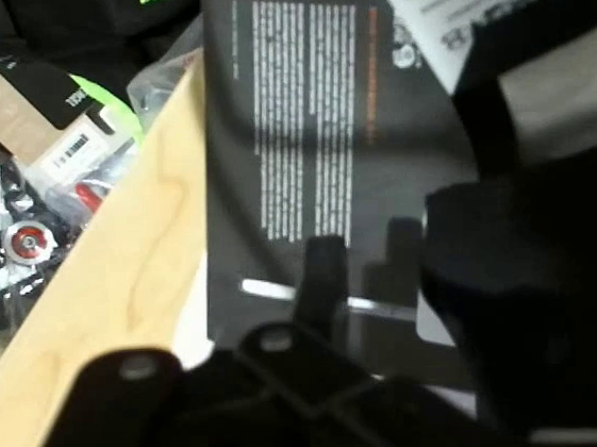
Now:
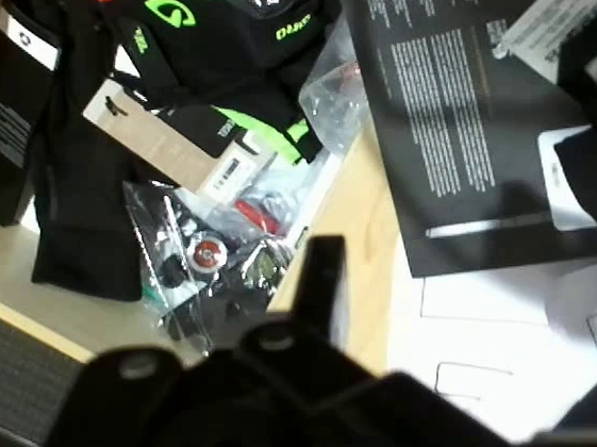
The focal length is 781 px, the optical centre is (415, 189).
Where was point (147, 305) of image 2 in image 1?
out of view
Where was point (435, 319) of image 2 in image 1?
hidden
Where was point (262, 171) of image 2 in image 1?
[114, 156]
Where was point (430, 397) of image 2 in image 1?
on the gripper
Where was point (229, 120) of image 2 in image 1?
[80, 88]
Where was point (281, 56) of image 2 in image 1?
[143, 24]
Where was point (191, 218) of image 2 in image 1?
[27, 194]
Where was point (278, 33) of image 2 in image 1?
out of view
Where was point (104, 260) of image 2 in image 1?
out of view
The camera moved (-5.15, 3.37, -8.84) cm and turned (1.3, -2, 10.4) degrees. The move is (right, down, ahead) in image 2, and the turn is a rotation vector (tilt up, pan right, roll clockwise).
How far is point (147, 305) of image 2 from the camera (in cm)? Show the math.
In image 1: out of view, so can't triangulate
Estimated depth ≈ 58.7 cm
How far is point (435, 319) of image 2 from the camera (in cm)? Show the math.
In image 1: hidden, so can't triangulate
Estimated depth ≈ 33.8 cm
